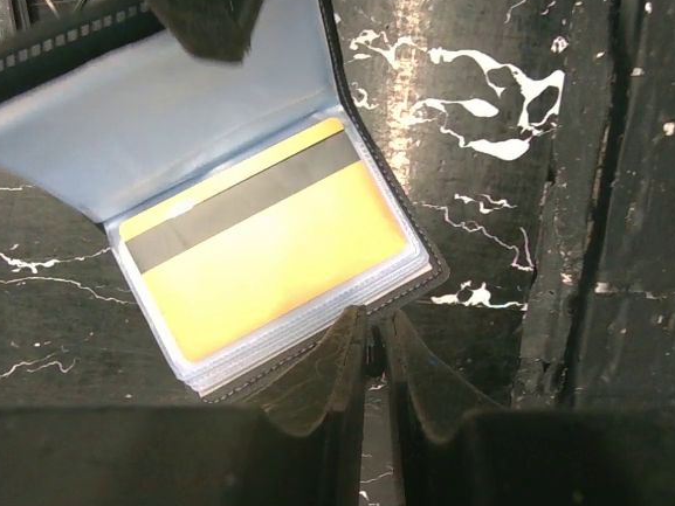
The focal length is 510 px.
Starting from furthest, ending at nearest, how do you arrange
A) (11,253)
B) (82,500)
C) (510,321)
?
(510,321), (11,253), (82,500)

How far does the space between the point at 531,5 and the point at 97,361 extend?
221 mm

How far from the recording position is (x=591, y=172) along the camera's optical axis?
21.9 centimetres

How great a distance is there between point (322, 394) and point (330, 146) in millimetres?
108

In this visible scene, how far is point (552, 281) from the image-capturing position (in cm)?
23.0

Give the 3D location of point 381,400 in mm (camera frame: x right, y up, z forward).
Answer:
(20, -64, 218)

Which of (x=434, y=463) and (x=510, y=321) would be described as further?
(x=510, y=321)

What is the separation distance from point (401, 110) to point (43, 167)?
12.3 centimetres

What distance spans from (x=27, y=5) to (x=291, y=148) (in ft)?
0.321

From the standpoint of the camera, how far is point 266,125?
16.7cm

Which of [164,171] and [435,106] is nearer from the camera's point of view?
[164,171]

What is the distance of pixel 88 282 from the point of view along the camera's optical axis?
19.6cm

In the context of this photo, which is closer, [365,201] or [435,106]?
[365,201]

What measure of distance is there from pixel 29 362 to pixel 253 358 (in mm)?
88

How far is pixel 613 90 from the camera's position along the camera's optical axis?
212 mm

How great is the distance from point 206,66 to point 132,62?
0.019m

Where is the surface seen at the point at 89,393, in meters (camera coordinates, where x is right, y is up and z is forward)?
(-0.095, -0.054, 0.203)

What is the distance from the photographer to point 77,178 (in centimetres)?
14.7

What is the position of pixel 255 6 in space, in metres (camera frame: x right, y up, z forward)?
(-0.017, 0.052, 0.108)

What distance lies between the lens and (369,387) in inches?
8.52

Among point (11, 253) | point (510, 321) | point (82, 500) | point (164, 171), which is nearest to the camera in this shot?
point (82, 500)

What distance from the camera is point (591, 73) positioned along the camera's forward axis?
0.211 metres

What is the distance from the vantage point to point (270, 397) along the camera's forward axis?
8.1 cm
